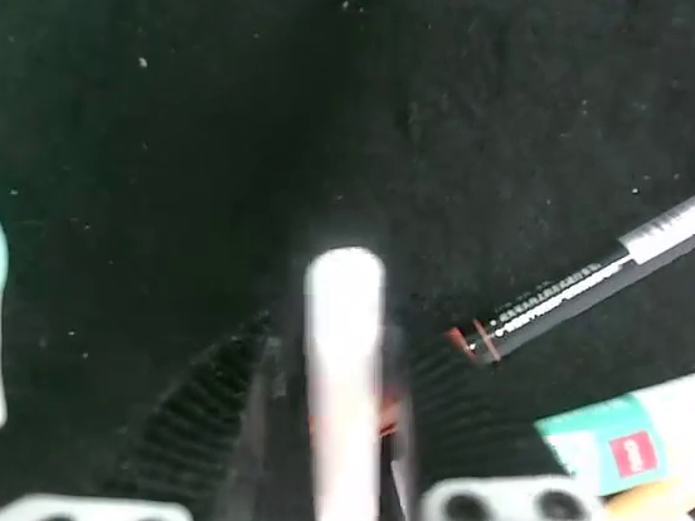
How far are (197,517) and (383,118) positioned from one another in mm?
82

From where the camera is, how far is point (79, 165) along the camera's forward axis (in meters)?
0.119

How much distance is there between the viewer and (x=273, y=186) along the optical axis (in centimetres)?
12.2

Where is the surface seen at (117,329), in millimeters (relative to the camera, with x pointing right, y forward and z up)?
(-52, 130, -16)

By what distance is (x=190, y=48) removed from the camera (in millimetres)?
113

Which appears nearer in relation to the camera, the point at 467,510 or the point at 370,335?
the point at 467,510

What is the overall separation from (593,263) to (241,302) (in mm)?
81

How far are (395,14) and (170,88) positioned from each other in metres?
0.048

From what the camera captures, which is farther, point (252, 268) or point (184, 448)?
point (252, 268)

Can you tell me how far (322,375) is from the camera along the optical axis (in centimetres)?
12.4

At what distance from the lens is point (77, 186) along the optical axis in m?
0.120

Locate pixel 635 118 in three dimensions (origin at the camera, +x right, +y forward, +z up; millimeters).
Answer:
(62, 124, 31)

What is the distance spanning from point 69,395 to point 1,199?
4.7cm

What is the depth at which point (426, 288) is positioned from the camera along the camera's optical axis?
0.431ft

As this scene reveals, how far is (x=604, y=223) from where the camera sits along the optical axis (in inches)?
5.12

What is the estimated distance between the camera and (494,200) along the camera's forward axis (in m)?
0.127
